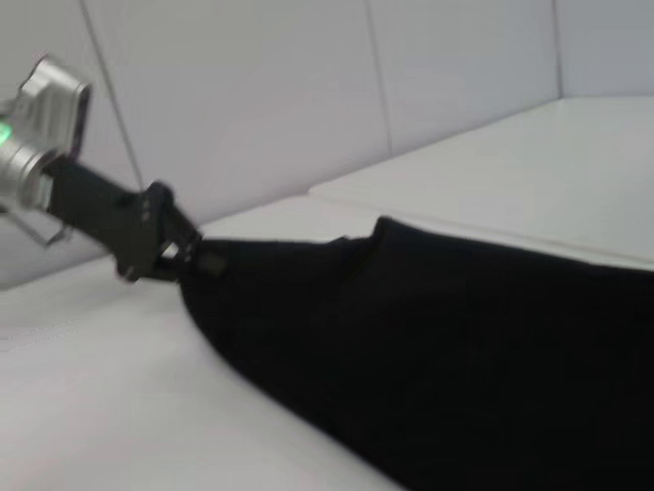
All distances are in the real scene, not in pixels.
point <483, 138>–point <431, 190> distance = 27.2 cm
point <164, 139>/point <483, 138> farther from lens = point <483, 138>
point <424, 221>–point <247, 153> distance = 29.7 cm
